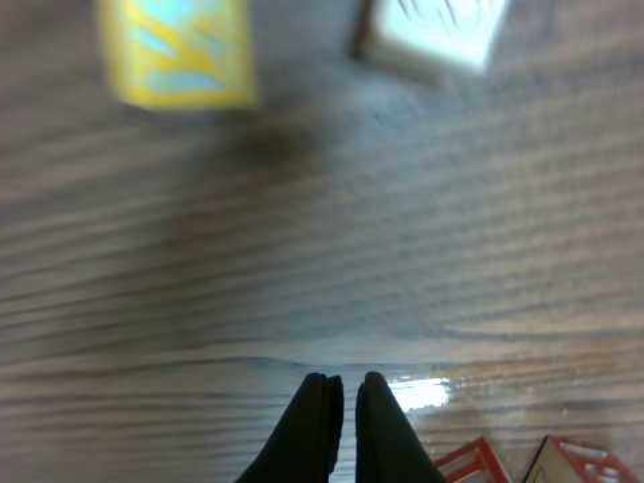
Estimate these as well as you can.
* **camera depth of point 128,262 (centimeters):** 15.1
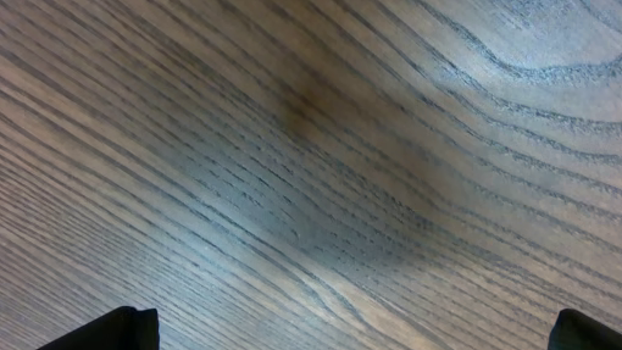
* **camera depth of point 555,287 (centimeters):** 14.8
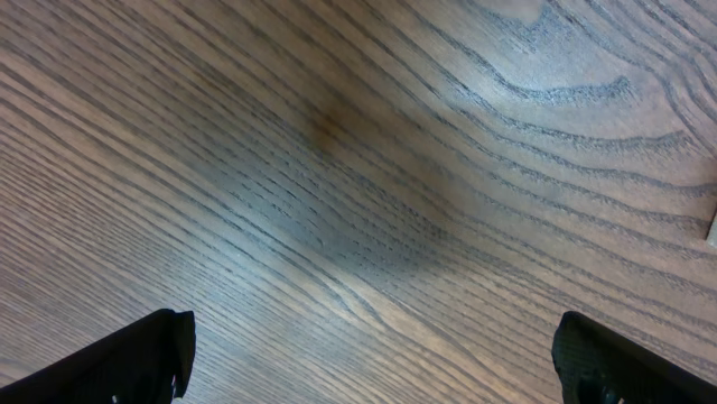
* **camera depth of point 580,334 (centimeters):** 8.3
